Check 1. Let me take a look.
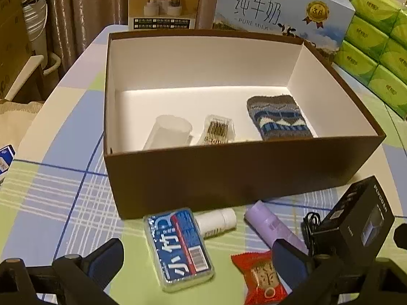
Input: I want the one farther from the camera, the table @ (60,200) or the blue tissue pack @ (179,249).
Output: The table is further.
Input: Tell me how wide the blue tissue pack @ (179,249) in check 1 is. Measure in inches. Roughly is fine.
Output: Maybe 2 inches.
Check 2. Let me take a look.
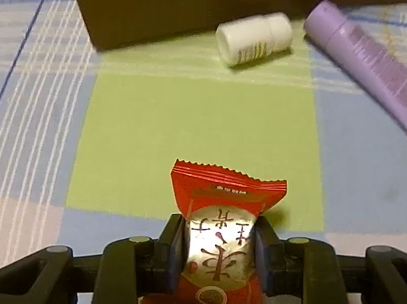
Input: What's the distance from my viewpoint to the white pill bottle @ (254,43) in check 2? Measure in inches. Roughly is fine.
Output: I'd say 9 inches.
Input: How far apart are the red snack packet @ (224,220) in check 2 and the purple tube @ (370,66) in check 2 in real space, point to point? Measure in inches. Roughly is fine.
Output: Roughly 6 inches in a straight line.
